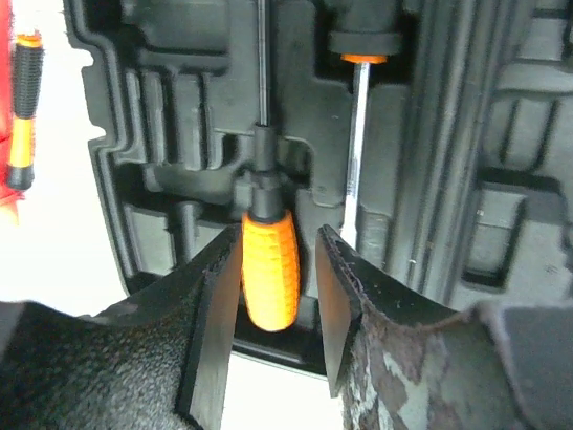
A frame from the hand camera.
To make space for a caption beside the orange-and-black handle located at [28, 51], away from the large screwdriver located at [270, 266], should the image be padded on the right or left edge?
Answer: left
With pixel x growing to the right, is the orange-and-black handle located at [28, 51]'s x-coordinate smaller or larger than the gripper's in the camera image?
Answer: smaller
